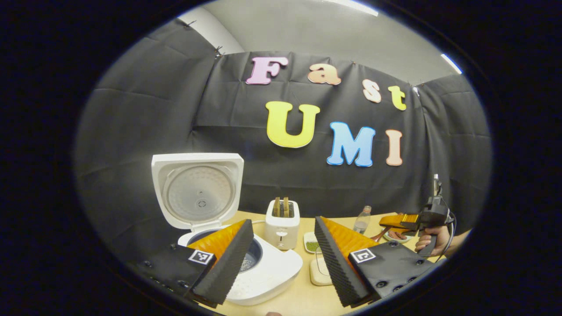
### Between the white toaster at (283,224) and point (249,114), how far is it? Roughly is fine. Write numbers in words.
seventy-seven centimetres

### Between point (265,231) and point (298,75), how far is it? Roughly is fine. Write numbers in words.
one hundred eleven centimetres

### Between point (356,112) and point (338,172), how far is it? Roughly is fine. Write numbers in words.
fifty-two centimetres

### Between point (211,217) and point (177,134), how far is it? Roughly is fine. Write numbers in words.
seventy centimetres

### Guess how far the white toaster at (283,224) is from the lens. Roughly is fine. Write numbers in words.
forty-seven centimetres

